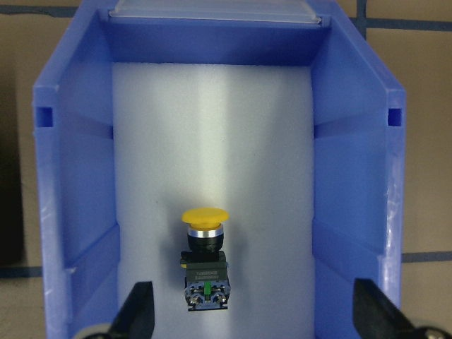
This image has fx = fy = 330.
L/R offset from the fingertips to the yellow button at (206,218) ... Left 2.9 centimeters.
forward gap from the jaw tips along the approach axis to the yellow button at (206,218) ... 9.5 centimeters.
